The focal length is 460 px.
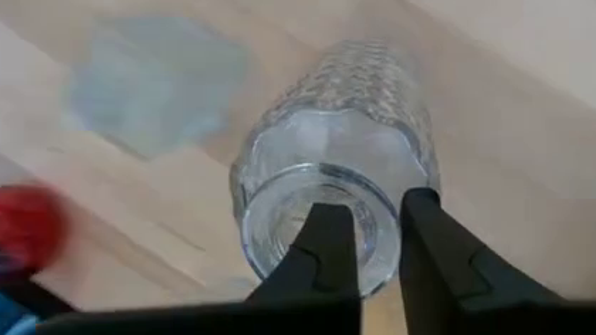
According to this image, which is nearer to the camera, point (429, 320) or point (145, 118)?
point (429, 320)

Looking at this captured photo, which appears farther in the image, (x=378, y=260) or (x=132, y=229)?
(x=132, y=229)

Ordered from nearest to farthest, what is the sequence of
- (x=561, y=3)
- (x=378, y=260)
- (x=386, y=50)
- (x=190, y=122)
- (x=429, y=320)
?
(x=429, y=320) → (x=378, y=260) → (x=561, y=3) → (x=386, y=50) → (x=190, y=122)

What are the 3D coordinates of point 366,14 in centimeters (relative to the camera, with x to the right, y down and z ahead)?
(3.9, -8.6, 25.0)

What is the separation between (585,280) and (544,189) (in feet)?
0.206

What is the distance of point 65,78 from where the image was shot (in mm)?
341

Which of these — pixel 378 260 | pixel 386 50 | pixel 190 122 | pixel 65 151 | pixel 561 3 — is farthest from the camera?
pixel 65 151

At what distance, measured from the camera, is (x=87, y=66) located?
0.330 meters

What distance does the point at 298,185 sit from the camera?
4.42 inches

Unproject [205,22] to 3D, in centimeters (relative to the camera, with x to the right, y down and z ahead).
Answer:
(-5.7, -9.1, 28.7)

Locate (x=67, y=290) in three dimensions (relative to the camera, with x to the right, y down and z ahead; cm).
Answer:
(-19.7, 10.5, 42.1)

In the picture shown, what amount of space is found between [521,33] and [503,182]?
0.278ft

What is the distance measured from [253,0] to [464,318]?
24.7cm

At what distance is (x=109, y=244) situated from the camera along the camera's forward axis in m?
0.385

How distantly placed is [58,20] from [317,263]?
32.4 cm

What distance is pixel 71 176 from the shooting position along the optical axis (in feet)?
1.223

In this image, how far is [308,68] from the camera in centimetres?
27.5

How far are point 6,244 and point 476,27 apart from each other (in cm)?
33.0

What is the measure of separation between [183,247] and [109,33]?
0.162m

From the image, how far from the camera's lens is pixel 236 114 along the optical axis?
0.992ft

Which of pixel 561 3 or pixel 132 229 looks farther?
pixel 132 229

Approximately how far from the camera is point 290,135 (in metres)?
0.117

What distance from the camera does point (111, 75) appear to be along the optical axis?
326mm
